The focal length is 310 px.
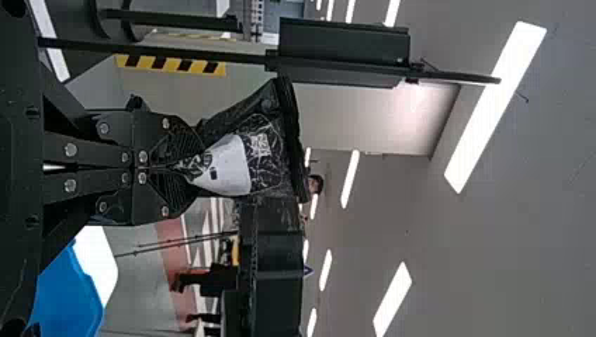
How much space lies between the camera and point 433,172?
9.413ft

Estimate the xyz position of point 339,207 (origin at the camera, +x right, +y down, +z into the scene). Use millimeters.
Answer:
(801, 778, 5947)

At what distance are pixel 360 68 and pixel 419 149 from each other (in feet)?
4.93

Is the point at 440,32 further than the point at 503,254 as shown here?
Yes

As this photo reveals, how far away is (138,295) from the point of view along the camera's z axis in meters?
3.21

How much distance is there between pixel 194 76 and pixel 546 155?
236.2 centimetres

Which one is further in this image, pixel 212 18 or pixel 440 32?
pixel 440 32

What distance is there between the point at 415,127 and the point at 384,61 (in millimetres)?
1218

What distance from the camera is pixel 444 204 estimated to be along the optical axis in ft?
8.69

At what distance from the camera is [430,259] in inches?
111.00

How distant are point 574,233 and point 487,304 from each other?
2.715ft

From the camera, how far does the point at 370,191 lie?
14.683 ft

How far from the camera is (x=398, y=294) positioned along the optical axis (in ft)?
11.06

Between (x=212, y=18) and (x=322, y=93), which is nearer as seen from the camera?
(x=212, y=18)

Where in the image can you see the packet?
(271, 150)

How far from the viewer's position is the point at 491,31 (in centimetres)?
219.6

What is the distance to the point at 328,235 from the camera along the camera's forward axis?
6.67 m

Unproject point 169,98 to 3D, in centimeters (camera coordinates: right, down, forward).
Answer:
(-102.3, -54.4, 240.4)
